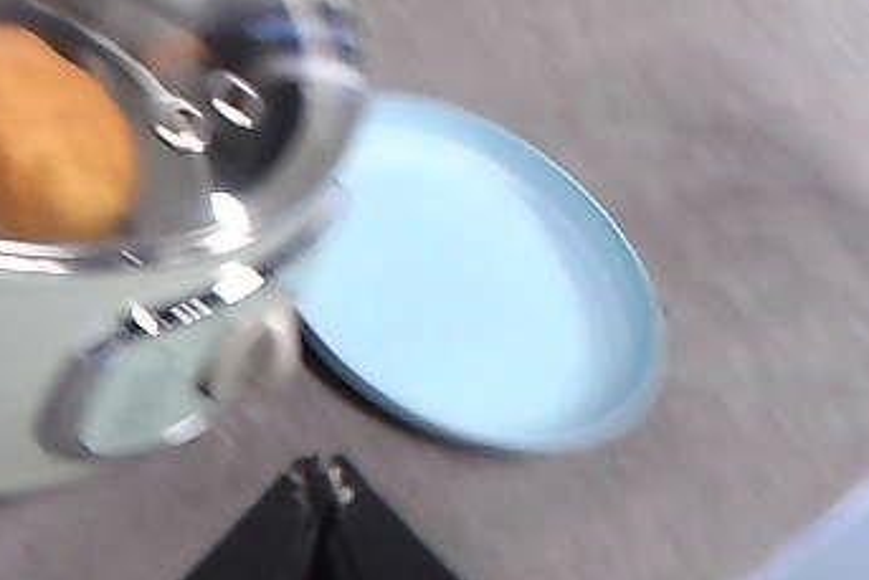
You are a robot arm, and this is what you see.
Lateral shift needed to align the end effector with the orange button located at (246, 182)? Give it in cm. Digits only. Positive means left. not in view
Locate the golden-brown oval potato with one point. (3, 132)
